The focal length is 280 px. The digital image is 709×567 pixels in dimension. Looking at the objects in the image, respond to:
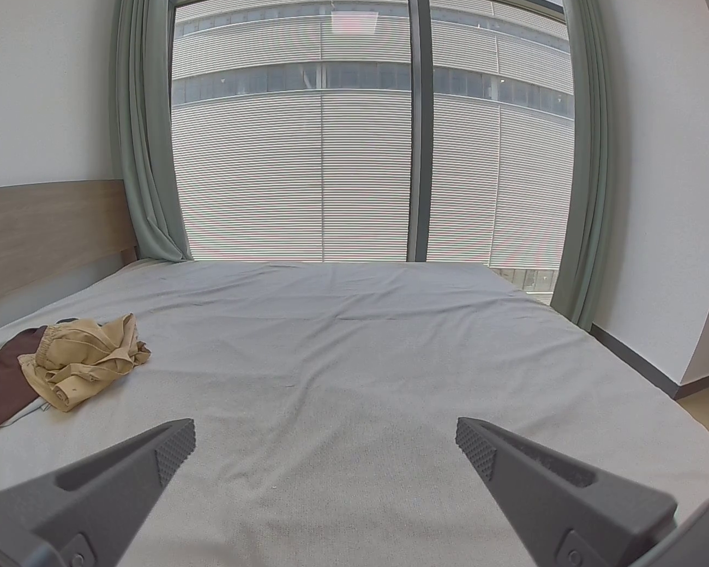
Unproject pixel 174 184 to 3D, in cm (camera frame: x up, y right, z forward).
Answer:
(52.7, -93.8, 125.8)

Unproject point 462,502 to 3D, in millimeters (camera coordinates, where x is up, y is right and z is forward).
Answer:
(-277, 143, 297)

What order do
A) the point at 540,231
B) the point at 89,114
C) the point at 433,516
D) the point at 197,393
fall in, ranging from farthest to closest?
the point at 540,231 → the point at 89,114 → the point at 197,393 → the point at 433,516

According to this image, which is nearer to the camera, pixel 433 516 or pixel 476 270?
pixel 433 516

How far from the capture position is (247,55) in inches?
47.58

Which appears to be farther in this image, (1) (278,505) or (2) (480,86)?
(2) (480,86)

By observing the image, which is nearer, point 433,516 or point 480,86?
point 433,516

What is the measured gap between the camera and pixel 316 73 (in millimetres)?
1285

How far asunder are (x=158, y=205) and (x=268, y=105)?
2.615 feet

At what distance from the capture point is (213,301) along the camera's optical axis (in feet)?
2.899

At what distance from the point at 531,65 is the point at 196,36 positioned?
76.28 inches

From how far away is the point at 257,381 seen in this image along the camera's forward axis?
1.716 ft

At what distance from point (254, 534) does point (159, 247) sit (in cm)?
149.0

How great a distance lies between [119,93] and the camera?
3.260 ft

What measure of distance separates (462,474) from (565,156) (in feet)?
5.947

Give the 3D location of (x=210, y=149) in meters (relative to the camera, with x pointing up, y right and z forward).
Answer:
(0.739, -0.773, 1.332)

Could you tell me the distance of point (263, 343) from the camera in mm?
660

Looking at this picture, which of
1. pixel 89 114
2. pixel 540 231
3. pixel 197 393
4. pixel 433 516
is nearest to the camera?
pixel 433 516

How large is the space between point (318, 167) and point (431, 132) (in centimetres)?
61.0

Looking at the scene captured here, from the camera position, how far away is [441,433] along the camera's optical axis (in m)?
0.414

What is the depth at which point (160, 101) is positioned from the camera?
1089mm

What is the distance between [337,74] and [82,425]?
173.1 cm

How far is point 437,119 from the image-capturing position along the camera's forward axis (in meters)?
1.314
